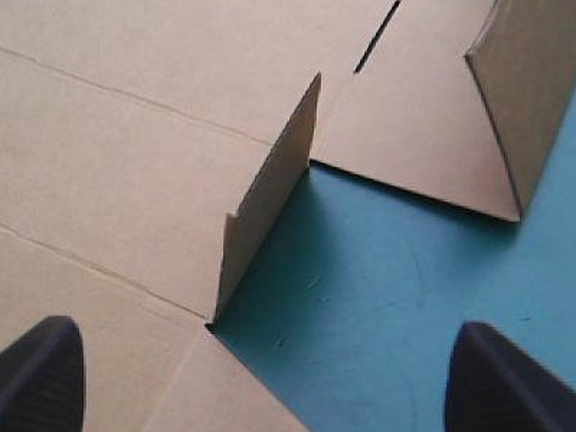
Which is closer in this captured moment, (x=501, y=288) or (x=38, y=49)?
(x=501, y=288)

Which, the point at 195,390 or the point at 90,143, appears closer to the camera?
the point at 195,390

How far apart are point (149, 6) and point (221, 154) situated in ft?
0.413

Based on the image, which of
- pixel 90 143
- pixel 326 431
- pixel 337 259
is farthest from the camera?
pixel 90 143

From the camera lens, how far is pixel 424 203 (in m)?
0.337

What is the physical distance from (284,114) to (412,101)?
0.067 m

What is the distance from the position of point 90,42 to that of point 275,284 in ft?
0.646

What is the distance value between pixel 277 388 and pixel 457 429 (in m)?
0.187

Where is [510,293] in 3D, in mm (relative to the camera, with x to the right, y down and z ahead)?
(95, 33, 311)

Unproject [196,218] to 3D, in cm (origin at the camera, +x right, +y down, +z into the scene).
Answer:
(-4.4, 0.1, 34.4)

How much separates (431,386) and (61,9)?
31.1 centimetres

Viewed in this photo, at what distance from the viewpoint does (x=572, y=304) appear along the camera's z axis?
30.7cm

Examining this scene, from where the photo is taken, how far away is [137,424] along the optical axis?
0.296m

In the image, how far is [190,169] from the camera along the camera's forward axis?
1.179 ft

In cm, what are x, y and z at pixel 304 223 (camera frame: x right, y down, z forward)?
(0.8, 0.4, 33.7)

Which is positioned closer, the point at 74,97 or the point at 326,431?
the point at 326,431

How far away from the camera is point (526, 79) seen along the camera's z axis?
29.9 centimetres

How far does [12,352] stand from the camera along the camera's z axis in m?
0.103

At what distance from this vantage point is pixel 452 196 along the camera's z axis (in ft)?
1.107

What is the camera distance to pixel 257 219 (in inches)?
11.71

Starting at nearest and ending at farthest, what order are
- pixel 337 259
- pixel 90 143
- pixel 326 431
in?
pixel 326 431 < pixel 337 259 < pixel 90 143

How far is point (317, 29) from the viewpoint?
40.2 cm

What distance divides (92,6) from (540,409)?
0.401 metres
